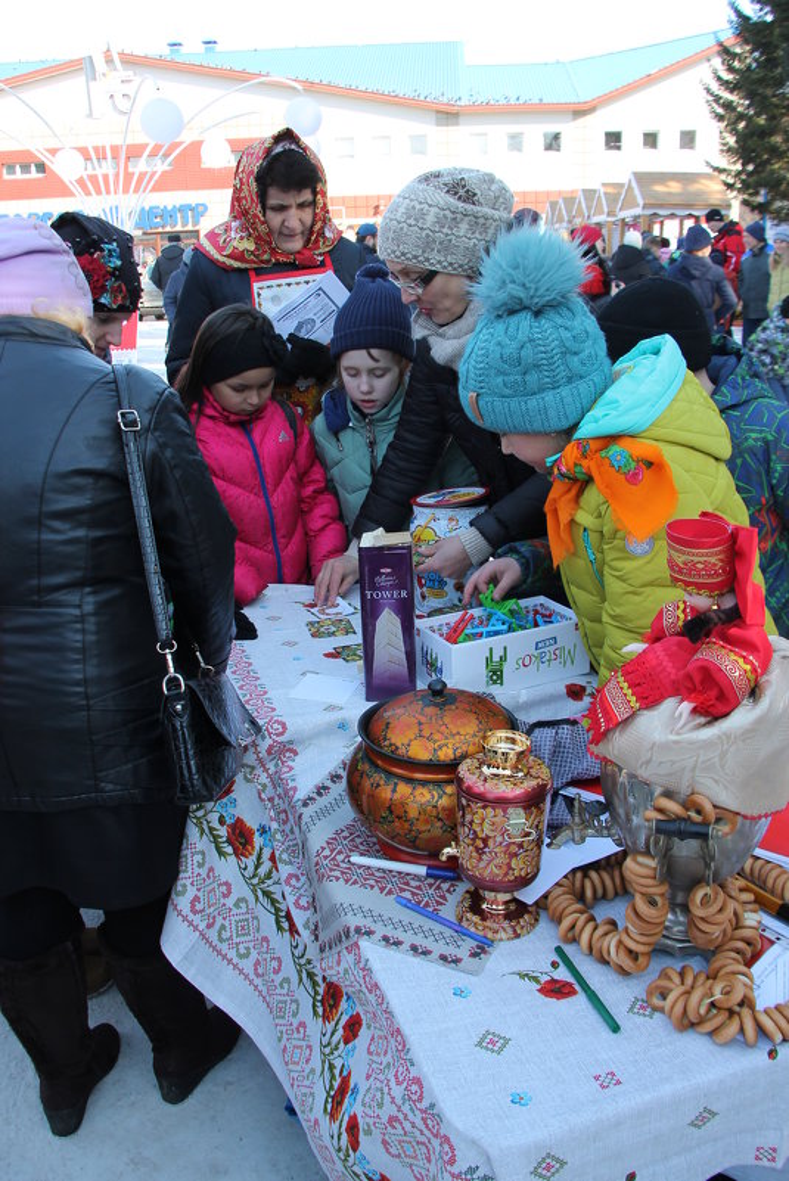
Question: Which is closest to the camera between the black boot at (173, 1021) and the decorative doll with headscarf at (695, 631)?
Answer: Closer: the decorative doll with headscarf

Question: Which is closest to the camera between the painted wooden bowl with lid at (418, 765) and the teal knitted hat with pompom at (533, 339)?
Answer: Closer: the painted wooden bowl with lid

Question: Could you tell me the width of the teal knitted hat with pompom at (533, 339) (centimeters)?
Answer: It's about 20.8 centimeters across.

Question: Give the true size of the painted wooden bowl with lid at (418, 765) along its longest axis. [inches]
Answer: It comes to about 9.0 inches.

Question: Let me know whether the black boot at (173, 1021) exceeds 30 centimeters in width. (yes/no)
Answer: No

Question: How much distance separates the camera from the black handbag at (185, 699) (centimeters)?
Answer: Somewhere near 167.8 centimeters.

